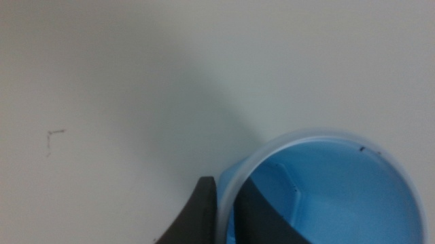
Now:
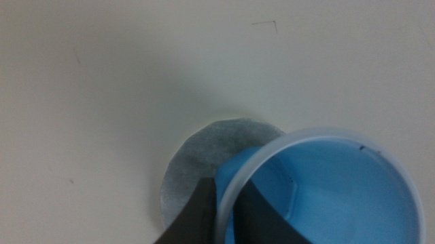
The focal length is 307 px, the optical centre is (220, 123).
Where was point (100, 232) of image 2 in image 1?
out of view
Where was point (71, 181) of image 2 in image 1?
out of view
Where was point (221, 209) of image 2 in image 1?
on the gripper
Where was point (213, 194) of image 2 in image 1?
on the gripper
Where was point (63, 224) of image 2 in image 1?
out of view
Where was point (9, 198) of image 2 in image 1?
out of view
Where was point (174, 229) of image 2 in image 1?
on the gripper
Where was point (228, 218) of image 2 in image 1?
on the gripper
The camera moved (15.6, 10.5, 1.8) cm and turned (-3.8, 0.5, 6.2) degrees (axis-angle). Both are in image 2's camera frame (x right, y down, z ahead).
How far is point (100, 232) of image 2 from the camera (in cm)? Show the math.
In image 1: out of view, so can't triangulate
Depth ~ 16.3 cm
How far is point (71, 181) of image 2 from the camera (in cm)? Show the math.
In image 1: out of view, so can't triangulate
Depth ~ 16.3 cm
